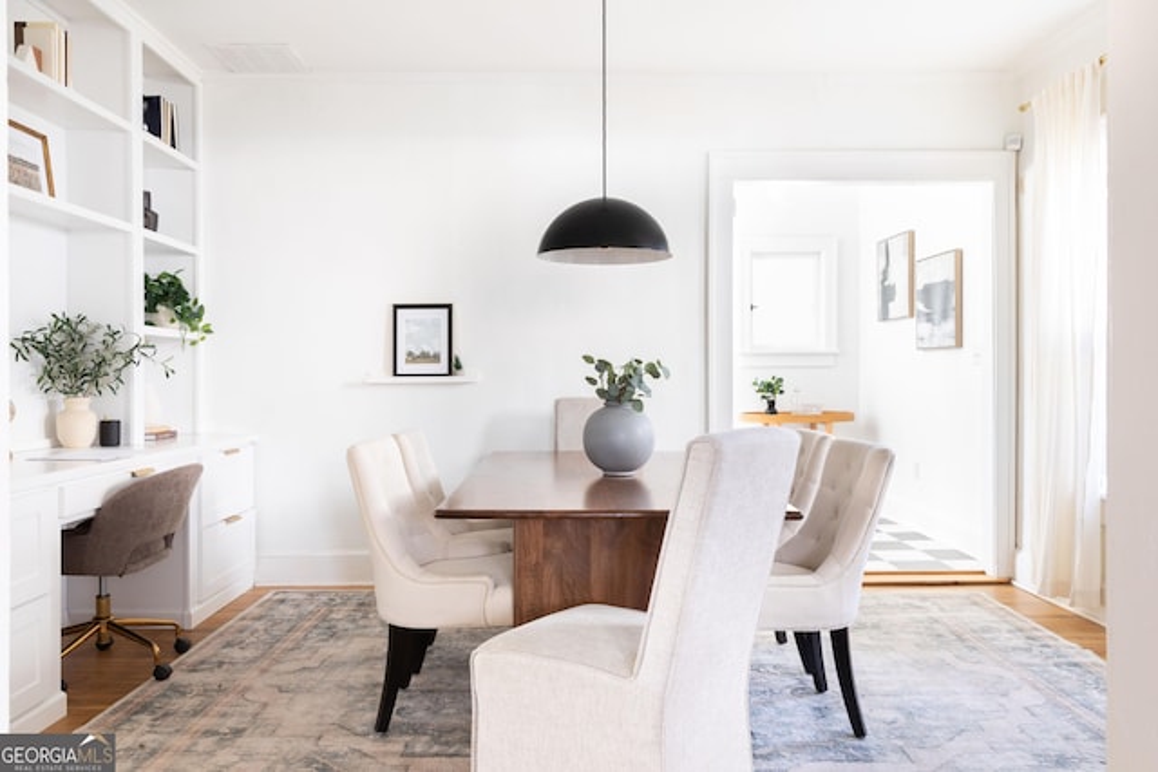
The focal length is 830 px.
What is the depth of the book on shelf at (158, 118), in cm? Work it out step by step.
Opposite edges: (144, 95), (176, 149)
Actual size: about 30.1 cm
Size in pixels = sqrt((176 - 144)^2 + (149 - 95)^2) = 63 px
Depth = focal length * actual size / size in pixels = 830 * 30.1 / 63 = 396.6 cm
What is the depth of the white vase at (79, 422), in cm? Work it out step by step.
Opposite edges: (76, 396), (76, 448)
Actual size: about 21.6 cm
Size in pixels = 448 - 396 = 52 px
Depth = focal length * actual size / size in pixels = 830 * 21.6 / 52 = 344.8 cm
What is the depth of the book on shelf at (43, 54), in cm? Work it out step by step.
Opposite edges: (53, 22), (53, 79)
Actual size: about 22.3 cm
Size in pixels = 79 - 22 = 57 px
Depth = focal length * actual size / size in pixels = 830 * 22.3 / 57 = 324.7 cm
